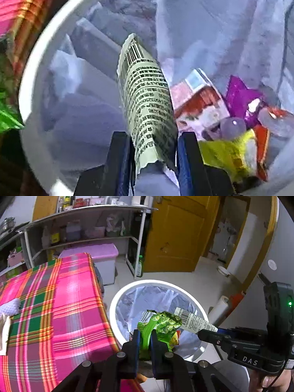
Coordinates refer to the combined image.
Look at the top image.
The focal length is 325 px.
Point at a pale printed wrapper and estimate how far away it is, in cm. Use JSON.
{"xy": [147, 108], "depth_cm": 12.0}
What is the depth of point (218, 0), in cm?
29.7
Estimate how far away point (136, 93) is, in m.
0.128
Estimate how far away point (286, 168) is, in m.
0.216
